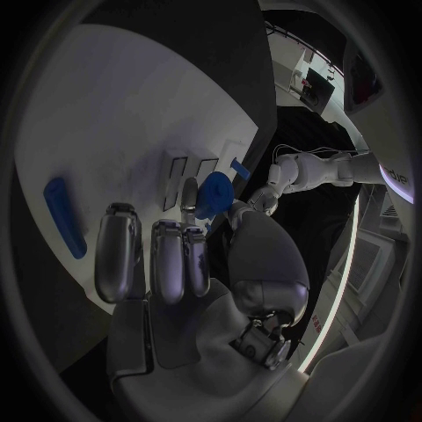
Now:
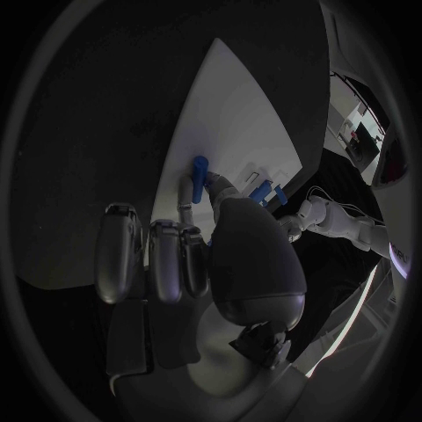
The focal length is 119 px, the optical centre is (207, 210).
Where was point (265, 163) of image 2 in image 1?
[198, 138]
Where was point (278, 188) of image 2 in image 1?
[235, 163]
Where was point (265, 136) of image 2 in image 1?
[171, 98]
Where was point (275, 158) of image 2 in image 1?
[212, 126]
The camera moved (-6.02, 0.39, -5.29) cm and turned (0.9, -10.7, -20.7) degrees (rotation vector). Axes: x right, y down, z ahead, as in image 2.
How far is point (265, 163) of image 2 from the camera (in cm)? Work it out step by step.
Same point in image 1: (198, 138)
Lens distortion: too large to triangulate
Estimated depth ≈ 17.7 cm
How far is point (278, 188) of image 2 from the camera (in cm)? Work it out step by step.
Same point in image 1: (235, 163)
Lens distortion: too large to triangulate
Estimated depth ≈ 27.4 cm
